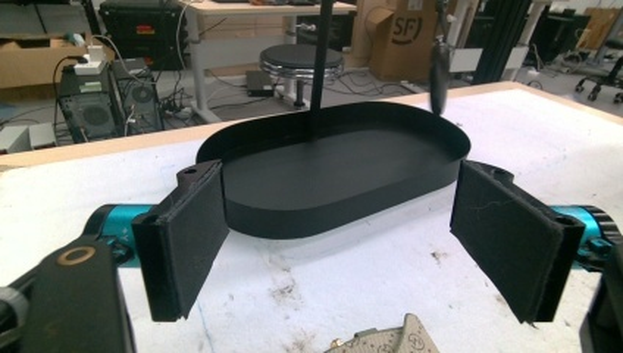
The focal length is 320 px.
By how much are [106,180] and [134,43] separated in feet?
8.36

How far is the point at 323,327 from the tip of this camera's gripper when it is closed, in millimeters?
121

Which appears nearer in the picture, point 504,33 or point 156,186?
point 156,186

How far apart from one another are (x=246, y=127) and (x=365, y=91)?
2296 millimetres

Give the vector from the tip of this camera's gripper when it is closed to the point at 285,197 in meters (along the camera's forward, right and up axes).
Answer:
(0.180, -0.034, -0.017)

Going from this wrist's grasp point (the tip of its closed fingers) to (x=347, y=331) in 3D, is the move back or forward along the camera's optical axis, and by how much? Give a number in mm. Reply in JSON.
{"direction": "forward", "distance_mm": 81}

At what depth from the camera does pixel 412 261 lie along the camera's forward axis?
242mm

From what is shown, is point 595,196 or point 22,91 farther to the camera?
point 22,91

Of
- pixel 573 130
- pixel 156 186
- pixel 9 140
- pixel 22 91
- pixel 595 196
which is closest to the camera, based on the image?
pixel 156 186

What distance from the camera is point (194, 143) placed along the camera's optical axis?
1.190 feet

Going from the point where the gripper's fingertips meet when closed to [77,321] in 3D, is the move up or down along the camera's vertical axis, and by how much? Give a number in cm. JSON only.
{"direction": "down", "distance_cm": 2.0}

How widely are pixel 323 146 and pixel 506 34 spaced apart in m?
1.34

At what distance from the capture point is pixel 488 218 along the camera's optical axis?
8.6 centimetres

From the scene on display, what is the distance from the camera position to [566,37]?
135.68 inches

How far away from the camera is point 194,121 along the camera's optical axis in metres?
1.79

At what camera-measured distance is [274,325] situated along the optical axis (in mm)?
192

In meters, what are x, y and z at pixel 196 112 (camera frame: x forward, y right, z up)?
(1.791, -0.651, 0.361)

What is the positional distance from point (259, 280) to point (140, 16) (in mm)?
2656

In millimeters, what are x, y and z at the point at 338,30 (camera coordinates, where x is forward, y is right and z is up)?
(2765, 233, 1273)

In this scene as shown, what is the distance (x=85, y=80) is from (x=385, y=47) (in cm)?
215.7

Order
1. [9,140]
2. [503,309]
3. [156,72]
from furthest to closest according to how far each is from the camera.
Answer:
[156,72]
[9,140]
[503,309]

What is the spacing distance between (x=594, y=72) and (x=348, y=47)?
262.7 cm

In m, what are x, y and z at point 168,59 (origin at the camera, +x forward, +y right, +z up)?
(2.425, -1.097, 0.894)

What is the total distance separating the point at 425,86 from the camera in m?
2.78

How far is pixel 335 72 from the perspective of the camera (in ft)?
3.84

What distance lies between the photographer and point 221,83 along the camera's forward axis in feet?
7.76

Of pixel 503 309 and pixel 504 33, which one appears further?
pixel 504 33
